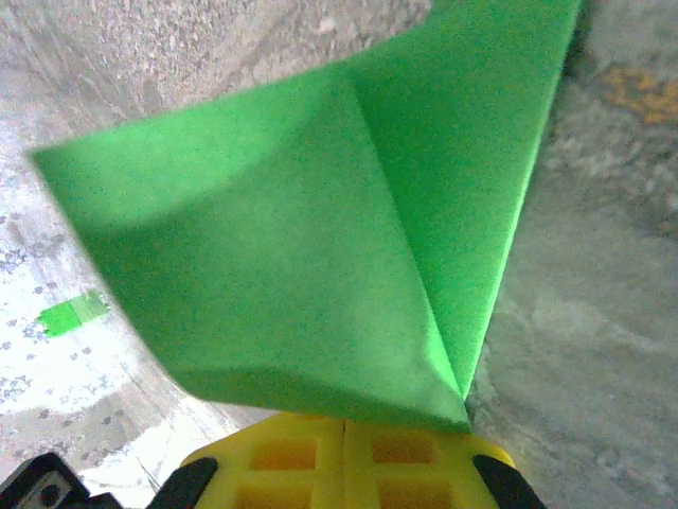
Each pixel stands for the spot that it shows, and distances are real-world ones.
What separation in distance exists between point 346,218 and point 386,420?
0.124ft

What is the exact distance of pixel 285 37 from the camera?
0.065 meters

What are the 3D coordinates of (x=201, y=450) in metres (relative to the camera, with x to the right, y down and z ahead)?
(-0.023, 0.032, 0.068)

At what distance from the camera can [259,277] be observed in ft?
0.214

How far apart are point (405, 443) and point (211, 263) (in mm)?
45

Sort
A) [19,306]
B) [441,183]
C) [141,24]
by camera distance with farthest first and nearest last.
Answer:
1. [19,306]
2. [141,24]
3. [441,183]

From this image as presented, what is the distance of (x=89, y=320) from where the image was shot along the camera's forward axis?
406 mm

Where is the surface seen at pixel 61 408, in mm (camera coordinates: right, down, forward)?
(-421, 232, 618)

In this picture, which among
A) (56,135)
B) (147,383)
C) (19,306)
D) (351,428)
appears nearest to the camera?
(351,428)

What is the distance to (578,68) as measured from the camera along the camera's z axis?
0.039 meters

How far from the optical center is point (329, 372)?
0.069 metres

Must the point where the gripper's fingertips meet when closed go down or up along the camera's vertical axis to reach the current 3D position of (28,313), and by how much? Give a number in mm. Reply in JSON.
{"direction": "down", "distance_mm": 51}

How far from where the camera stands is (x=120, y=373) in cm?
39.2

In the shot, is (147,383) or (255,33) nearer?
(255,33)

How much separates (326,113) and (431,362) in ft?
0.132

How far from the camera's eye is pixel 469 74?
0.148 feet

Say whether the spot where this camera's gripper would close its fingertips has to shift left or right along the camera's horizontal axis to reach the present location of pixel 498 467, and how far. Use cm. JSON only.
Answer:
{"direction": "right", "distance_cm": 2.2}

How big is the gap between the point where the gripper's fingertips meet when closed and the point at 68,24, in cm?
14.3

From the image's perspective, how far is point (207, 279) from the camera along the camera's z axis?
67mm

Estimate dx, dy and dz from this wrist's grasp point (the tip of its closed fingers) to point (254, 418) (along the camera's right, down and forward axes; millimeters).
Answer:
(-32, 24, 58)

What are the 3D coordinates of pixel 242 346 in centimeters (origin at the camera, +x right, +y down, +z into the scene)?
(-1.7, 1.6, 7.2)

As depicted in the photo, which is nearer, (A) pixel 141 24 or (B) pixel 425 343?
(B) pixel 425 343

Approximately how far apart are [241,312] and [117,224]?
2.4 centimetres

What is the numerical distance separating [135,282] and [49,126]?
0.605ft

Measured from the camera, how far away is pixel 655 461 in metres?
0.049

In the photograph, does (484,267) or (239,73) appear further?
(239,73)

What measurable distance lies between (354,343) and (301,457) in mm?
24
